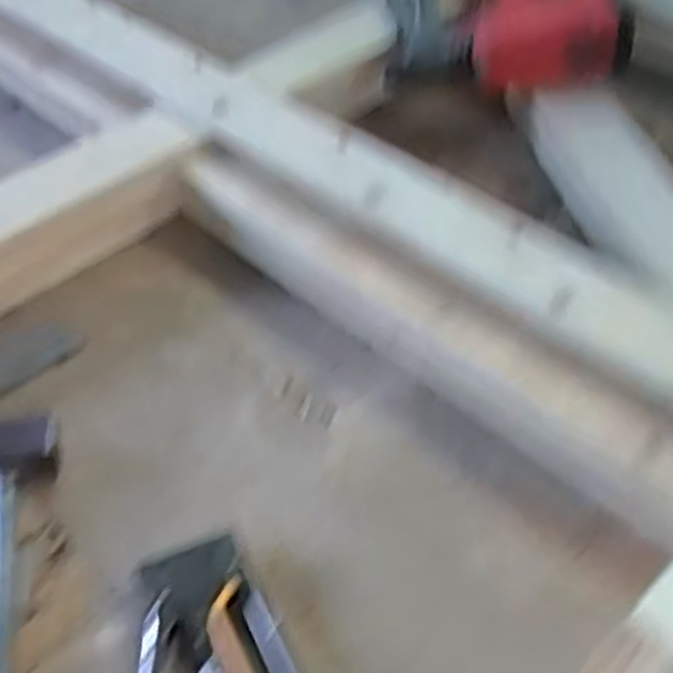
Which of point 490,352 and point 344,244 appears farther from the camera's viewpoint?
point 344,244

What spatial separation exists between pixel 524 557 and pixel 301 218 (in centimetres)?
35.3

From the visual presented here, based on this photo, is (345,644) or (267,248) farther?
(267,248)

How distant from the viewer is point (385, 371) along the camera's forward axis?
0.76m

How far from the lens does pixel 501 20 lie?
3.232ft

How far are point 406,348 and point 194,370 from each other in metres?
0.18

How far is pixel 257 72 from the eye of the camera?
3.219 feet

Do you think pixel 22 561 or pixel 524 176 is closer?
pixel 22 561

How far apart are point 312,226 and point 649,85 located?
42.0 centimetres

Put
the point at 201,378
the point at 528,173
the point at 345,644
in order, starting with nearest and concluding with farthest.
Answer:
the point at 345,644, the point at 201,378, the point at 528,173

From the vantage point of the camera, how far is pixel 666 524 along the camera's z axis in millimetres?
612

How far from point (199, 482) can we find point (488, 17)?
0.60m

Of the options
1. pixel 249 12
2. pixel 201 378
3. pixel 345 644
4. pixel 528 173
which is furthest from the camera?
pixel 249 12

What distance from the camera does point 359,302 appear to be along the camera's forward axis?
2.581ft

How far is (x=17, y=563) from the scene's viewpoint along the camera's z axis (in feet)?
2.10

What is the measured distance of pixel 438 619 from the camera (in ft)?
2.03

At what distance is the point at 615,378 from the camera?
66.7 centimetres

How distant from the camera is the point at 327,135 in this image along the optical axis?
0.85m

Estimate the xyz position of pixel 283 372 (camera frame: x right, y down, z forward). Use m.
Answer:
(-0.044, 0.030, 0.762)

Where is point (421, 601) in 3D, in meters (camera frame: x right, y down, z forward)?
(0.058, 0.183, 0.627)

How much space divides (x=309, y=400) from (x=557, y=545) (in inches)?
8.91

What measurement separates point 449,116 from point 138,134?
34.7 cm

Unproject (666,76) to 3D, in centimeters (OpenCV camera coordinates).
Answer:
(34.4, -27.0, 98.7)
